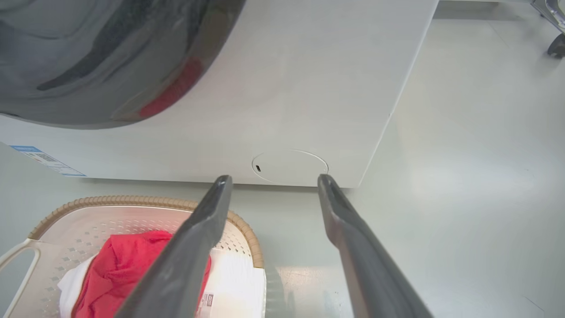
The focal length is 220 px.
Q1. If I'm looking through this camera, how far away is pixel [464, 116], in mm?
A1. Roughly 425 mm from the viewpoint.

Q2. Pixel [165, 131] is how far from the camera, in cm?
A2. Looks like 27.0 cm.

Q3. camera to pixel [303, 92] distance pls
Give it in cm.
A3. Roughly 20.0 cm.

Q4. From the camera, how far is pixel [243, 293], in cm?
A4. That's 31.1 cm.

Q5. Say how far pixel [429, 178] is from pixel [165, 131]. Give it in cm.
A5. Roughly 41.1 cm in a straight line.

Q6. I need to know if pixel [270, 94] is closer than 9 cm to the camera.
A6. no

